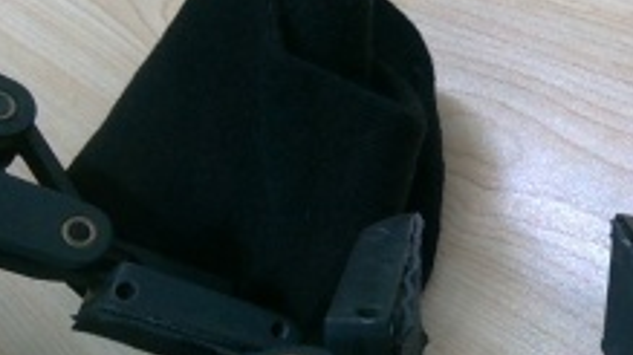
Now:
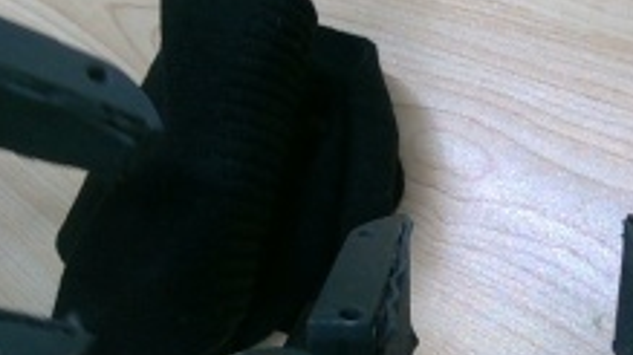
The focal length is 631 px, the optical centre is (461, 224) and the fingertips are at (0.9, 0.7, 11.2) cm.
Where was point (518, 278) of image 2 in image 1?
[549, 273]
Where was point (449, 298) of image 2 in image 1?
[475, 293]
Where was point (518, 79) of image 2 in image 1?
[552, 62]
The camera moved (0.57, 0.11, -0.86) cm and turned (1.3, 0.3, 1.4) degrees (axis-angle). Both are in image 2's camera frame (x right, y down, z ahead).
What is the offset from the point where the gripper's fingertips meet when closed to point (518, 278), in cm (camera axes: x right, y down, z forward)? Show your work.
Match in image 1: (549, 273)
Lens distortion: small
Without the rotation = (549, 273) rotated by (-1.3, -0.3, -1.4) degrees = (547, 285)
Shift in x = 547 - 518 = 29 px
Pixels from centre = 547 - 461 = 86 px
Depth = (focal length · move right - pixels from centre · move ahead) / shift = (631 · 0.57 - 86 · (-0.86)) / 29 = (359.67 - (-73.96)) / 29 = 433.63 / 29 = 15.0 cm
Right of the camera = (x - centre x) · depth / focal length = (518 - 461) · 15.0 / 631 = 1.4 cm
Down from the camera = (y - centre y) · depth / focal length = (278 - 224) · 15.0 / 631 = 1.3 cm
Offset = (right, down, depth) - fingertips = (1.4, 1.3, 15.0) - (0.9, 0.7, 11.2) = (0.5, 0.6, 3.8) cm
Between the fingers? no
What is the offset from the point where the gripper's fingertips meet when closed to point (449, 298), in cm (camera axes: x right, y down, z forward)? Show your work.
Match in image 1: (475, 293)
Lens distortion: small
Without the rotation = (475, 293) rotated by (-1.3, -0.3, -1.4) degrees = (474, 307)
Shift in x = 474 - 449 = 25 px
Pixels from centre = 474 - 461 = 13 px
Depth = (focal length · move right - pixels from centre · move ahead) / shift = (631 · 0.57 - 13 · (-0.86)) / 25 = (359.67 - (-11.18)) / 25 = 370.85 / 25 = 14.8 cm
Right of the camera = (x - centre x) · depth / focal length = (449 - 461) · 14.8 / 631 = -0.3 cm
Down from the camera = (y - centre y) · depth / focal length = (298 - 224) · 14.8 / 631 = 1.7 cm
Offset = (right, down, depth) - fingertips = (-0.3, 1.7, 14.8) - (0.9, 0.7, 11.2) = (-1.2, 1.0, 3.6) cm
Between the fingers? no
